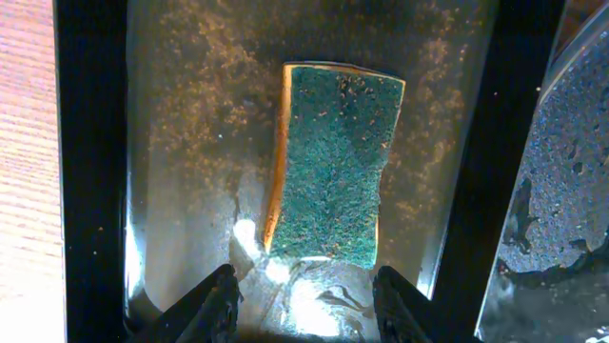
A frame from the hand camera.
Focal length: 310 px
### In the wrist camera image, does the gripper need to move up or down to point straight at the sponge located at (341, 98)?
Up in the wrist-cam view.

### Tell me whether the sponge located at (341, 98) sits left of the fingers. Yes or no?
No

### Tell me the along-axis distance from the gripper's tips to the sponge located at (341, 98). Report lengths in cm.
Still 5.9 cm.

